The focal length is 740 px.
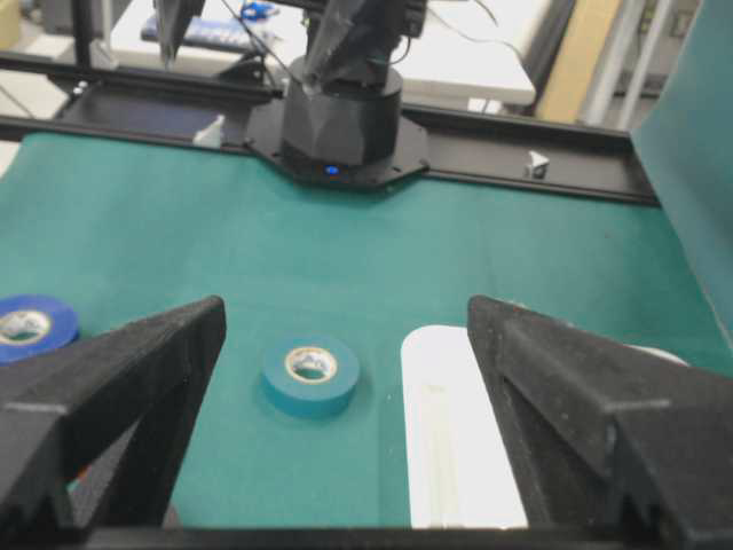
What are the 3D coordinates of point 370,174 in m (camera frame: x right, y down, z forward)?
(0.009, -0.112, 0.750)

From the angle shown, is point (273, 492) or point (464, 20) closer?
point (273, 492)

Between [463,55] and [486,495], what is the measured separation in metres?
0.949

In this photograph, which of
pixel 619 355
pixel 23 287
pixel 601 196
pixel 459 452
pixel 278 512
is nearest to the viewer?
pixel 619 355

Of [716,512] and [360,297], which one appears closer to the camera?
[716,512]

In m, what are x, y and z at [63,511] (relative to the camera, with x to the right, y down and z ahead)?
(-0.036, 0.028, 0.090)

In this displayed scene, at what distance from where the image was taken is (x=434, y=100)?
121.1cm

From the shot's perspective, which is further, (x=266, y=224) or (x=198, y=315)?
(x=266, y=224)

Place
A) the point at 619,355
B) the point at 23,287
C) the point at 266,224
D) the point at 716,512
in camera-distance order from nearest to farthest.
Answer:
the point at 716,512, the point at 619,355, the point at 23,287, the point at 266,224

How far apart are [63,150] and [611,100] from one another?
237.9 centimetres

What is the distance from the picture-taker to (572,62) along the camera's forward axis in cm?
242.9

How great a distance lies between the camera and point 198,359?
0.138 metres

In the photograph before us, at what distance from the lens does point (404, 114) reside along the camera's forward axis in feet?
2.986

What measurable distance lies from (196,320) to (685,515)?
3.44 inches

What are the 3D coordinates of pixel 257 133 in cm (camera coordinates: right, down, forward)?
(-11.1, -16.2, 79.3)

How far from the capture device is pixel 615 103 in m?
2.773

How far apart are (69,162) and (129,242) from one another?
0.498ft

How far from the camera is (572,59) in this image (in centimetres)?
242.2

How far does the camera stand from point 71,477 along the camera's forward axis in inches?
3.57

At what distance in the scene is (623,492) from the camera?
0.085 metres

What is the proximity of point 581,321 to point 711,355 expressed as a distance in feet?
0.364

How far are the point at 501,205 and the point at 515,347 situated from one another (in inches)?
26.52

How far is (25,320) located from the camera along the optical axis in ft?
1.740
